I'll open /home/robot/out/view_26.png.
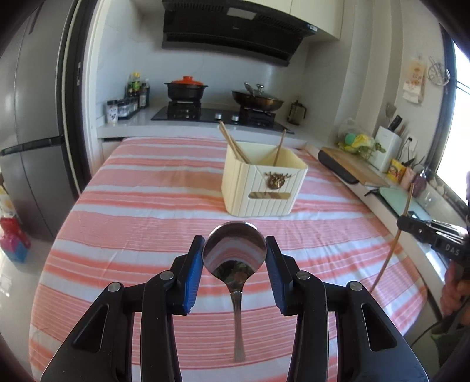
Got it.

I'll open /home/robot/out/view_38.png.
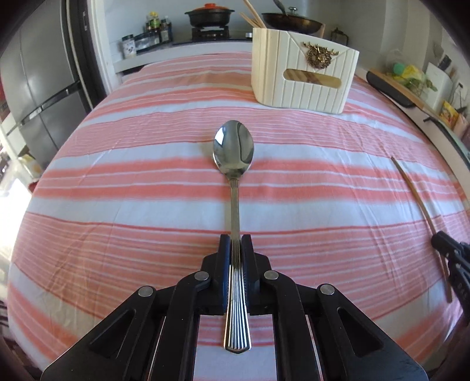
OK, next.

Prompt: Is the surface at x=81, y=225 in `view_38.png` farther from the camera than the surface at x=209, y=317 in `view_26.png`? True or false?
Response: false

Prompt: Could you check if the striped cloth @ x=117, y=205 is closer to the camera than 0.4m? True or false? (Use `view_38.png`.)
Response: true

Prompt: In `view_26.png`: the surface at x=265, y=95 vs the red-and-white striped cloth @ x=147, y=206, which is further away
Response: the surface at x=265, y=95

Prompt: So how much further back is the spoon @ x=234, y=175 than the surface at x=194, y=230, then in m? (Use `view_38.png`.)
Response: about 0.029m

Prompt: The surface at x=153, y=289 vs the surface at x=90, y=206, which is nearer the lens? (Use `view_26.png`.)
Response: the surface at x=153, y=289

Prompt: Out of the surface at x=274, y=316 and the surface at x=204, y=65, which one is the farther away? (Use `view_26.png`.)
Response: the surface at x=204, y=65

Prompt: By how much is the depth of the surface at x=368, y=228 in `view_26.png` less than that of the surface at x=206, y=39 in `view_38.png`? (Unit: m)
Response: 0.161m

